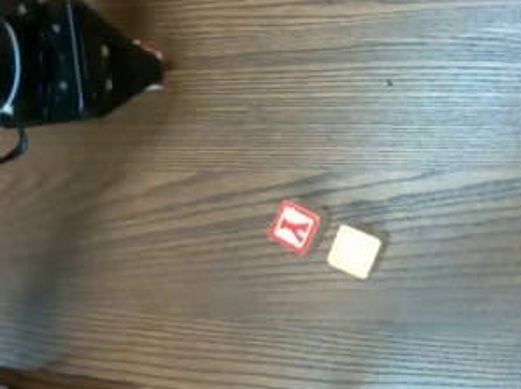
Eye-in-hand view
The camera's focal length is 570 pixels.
Question: Is the cream block @ (351, 253) over 2 cm wide?
(A) Yes (B) No
Answer: A

Question: Given the location of the cream block @ (351, 253), what camera-frame translation (left/right, up/down, forward/back) would bring the red-K block @ (295, 226) to it?
(A) left 3.8 cm / down 1.8 cm / back 1.4 cm (B) right 3.8 cm / down 1.8 cm / back 1.4 cm
Answer: B

